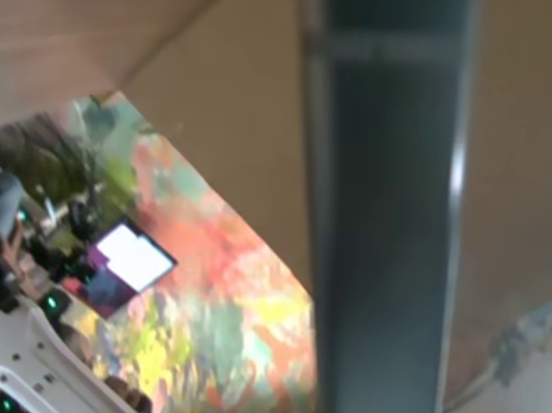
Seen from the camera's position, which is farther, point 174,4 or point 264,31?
point 264,31

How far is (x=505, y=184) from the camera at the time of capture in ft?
2.941

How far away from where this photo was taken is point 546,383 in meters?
2.404

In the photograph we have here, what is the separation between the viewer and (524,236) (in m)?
0.923

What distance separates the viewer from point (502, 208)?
2.999 feet

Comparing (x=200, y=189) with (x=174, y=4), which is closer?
(x=174, y=4)

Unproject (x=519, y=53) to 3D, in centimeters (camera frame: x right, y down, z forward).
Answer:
(37.8, -24.2, 81.4)

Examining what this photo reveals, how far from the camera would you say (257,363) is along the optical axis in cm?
292.1

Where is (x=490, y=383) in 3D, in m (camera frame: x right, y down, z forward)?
(1.022, 0.851, 2.456)

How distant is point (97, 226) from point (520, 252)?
1993 mm

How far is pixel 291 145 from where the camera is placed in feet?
3.129

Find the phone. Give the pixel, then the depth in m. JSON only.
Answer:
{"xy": [390, 214], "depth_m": 0.044}

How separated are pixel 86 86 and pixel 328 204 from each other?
2.764 feet

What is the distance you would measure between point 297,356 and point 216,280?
62.6 cm

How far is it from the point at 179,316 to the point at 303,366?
2.324ft

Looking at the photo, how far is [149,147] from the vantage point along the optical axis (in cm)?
247.7

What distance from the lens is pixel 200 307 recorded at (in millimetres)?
2779
